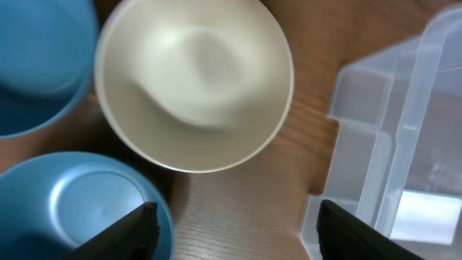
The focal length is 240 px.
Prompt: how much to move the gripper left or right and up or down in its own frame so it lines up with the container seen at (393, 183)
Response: Right: 22.5 centimetres / down: 13.7 centimetres.

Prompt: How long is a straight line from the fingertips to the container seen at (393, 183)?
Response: About 32.4 centimetres.

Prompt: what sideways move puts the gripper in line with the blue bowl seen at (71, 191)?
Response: Left: 17.7 centimetres.

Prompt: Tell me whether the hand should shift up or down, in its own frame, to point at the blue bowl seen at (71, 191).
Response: Down.

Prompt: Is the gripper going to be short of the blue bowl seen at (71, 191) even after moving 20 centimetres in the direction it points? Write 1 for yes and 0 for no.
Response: 0

